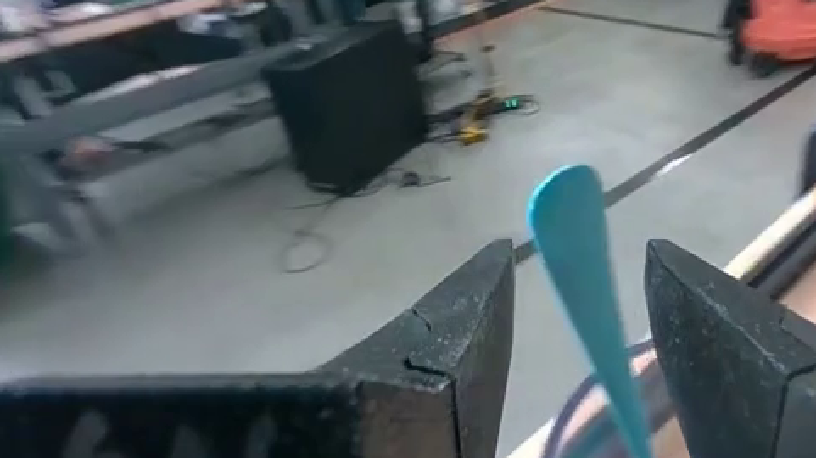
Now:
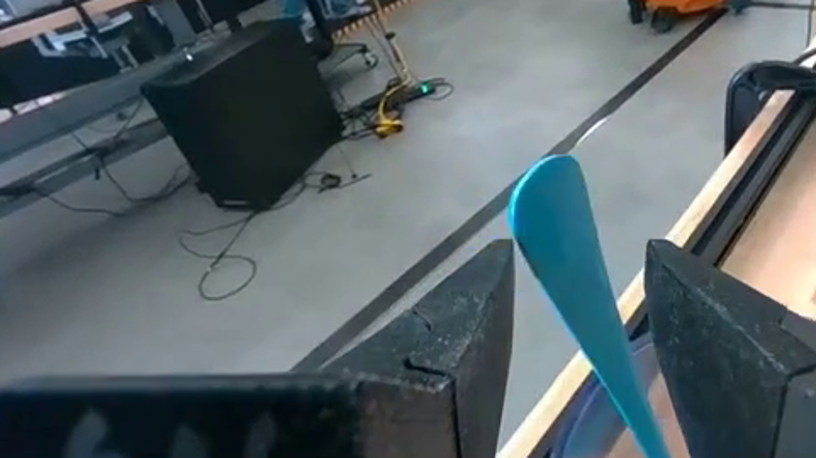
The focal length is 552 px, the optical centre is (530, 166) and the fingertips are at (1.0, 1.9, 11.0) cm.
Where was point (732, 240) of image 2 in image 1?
[786, 286]
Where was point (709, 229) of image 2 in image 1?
[765, 272]
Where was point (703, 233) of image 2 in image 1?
[757, 274]
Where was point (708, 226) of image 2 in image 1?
[763, 268]
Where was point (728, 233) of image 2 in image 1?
[783, 278]
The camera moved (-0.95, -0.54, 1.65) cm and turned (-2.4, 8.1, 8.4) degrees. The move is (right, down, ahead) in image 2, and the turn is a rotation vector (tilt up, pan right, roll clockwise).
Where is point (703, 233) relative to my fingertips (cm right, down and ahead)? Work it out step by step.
Same point in image 1: (757, 274)
Lens distortion: small
Without the rotation = (757, 274) rotated by (2.4, -8.1, -8.4) degrees = (680, 219)
Disparity in x = 680 − 703 = -23 px
Pixels from centre = 680 − 530 = 150 px
Depth = (focal length × move right − pixels from centre × move ahead) / disparity = (552 × (-0.95) − 150 × 1.65) / (-23) = (-524.4 − 247.5) / (-23) = -771.9 / (-23) = 33.6 cm
Right of the camera = (x − centre x) × depth / focal length = (703 − 530) × 33.6 / 552 = 10.5 cm
Down from the camera = (y − centre y) × depth / focal length = (233 − 166) × 33.6 / 552 = 4.1 cm
Offset = (right, down, depth) − fingertips = (10.5, 4.1, 33.6) − (1.0, 1.9, 11.0) = (9.5, 2.2, 22.6) cm
Between the fingers? no
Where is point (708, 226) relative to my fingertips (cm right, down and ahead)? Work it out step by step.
Same point in image 1: (763, 268)
Lens distortion: small
Without the rotation = (763, 268) rotated by (2.4, -8.1, -8.4) degrees = (685, 212)
Disparity in x = 685 − 708 = -23 px
Pixels from centre = 685 − 530 = 155 px
Depth = (focal length × move right − pixels from centre × move ahead) / disparity = (552 × (-0.95) − 155 × 1.65) / (-23) = (-524.4 − 255.75) / (-23) = -780.15 / (-23) = 33.9 cm
Right of the camera = (x − centre x) × depth / focal length = (708 − 530) × 33.9 / 552 = 10.9 cm
Down from the camera = (y − centre y) × depth / focal length = (226 − 166) × 33.9 / 552 = 3.7 cm
Offset = (right, down, depth) − fingertips = (10.9, 3.7, 33.9) − (1.0, 1.9, 11.0) = (9.9, 1.8, 22.9) cm
Between the fingers? no
